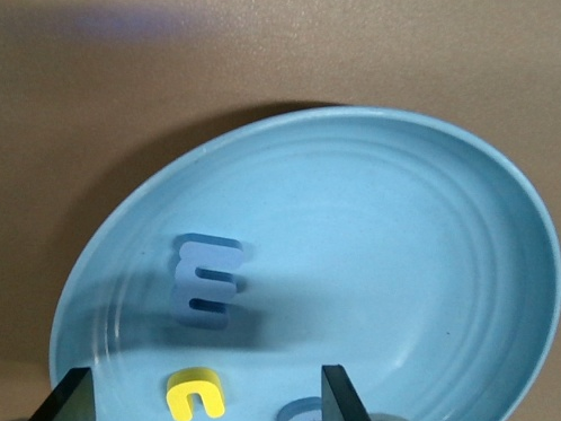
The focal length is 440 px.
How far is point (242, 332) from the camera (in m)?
0.182
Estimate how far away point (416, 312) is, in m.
0.191
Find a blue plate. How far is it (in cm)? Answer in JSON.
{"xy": [460, 228], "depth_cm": 17.5}
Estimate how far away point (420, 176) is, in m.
0.162
